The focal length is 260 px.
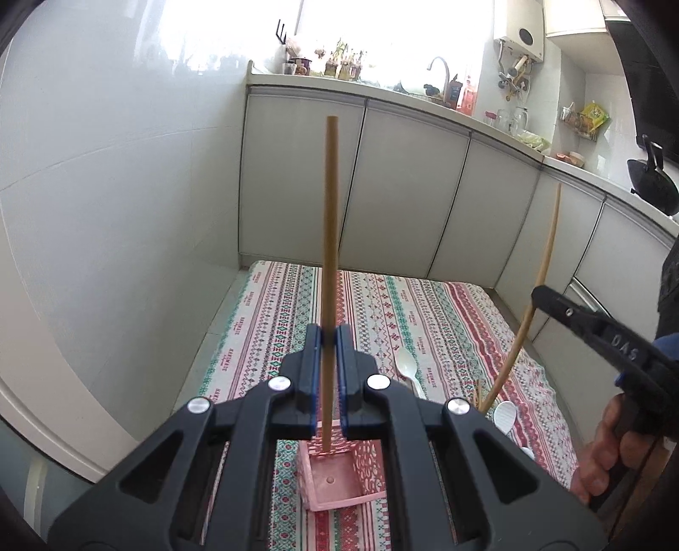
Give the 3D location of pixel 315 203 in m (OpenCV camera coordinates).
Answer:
(-0.042, -0.215, 0.840)

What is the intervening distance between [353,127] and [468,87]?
0.91 metres

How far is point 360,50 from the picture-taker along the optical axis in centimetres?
96.3

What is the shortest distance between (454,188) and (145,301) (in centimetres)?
94.7

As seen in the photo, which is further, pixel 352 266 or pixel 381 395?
pixel 352 266

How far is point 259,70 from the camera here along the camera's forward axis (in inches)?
25.45

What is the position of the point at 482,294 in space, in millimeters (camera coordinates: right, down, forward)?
(376, 63, 559)

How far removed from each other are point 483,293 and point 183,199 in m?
0.72

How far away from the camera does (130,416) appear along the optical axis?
0.963 feet

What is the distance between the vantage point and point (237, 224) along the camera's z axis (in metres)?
0.84

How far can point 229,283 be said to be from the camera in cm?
84.8

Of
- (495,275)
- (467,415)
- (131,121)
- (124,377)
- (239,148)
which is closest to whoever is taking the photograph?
(467,415)

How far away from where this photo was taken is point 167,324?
1.482 feet

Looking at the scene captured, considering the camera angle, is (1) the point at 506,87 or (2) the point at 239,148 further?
(1) the point at 506,87

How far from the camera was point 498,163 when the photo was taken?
75.8 cm

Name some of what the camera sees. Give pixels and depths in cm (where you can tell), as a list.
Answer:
- striped worktop [446,314]: 48.0 cm
- open pink basket [335,483]: 20.1 cm
- chopstick [330,221]

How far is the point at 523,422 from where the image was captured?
26.2 cm

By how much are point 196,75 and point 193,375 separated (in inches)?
26.63
